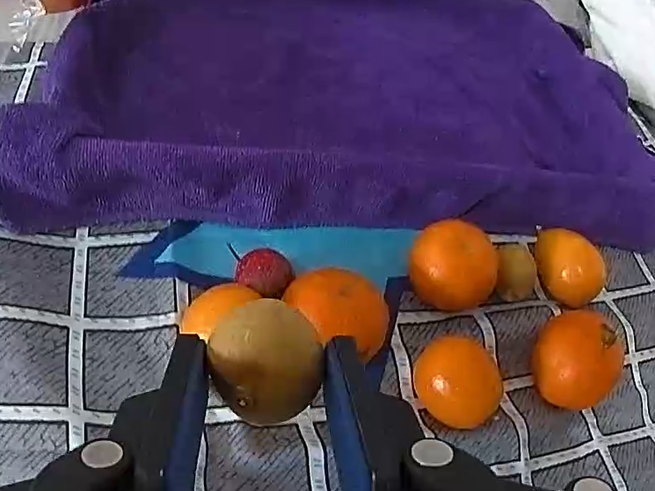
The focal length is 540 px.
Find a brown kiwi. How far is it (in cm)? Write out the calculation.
Position in the image: (265, 371)
Edge pixels: (234, 308), (300, 412)
Span in the image = √((300 - 234)² + (412 - 308)²) = 123 px
Actual span ≈ 2.7 cm
Distance from the camera = focal length · actual span / span in the image = 540 · 2.7 / 123 = 11.9 cm
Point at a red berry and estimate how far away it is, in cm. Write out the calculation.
Position in the image: (263, 271)
Edge pixels: (241, 258), (288, 284)
Span in the image = √((288 - 241)² + (284 - 258)²) = 54 px
Actual span ≈ 2.0 cm
Distance from the camera = focal length · actual span / span in the image = 540 · 2.0 / 54 = 20.0 cm
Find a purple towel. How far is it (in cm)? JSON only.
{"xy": [317, 96], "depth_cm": 29.4}
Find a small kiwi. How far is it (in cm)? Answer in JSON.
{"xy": [515, 271], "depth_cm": 21.9}
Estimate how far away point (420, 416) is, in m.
0.192
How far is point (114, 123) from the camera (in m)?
0.253
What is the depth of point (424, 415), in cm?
19.1
